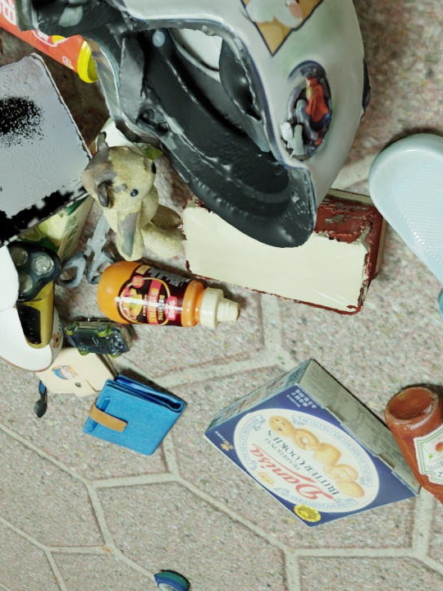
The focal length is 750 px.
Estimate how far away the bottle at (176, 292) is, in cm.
78.6
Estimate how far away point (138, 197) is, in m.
0.608
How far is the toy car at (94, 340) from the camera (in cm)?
90.0
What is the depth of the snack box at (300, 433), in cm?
85.0
